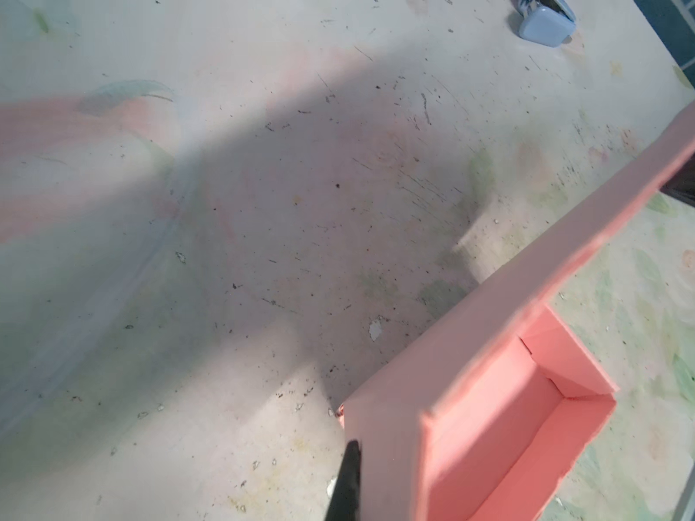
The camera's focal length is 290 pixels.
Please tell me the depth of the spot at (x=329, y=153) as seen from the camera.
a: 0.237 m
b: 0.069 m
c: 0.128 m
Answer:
a
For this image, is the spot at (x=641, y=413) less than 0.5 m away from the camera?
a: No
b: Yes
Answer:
b
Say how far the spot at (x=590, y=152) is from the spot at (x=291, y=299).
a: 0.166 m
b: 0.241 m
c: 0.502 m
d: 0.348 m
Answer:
d
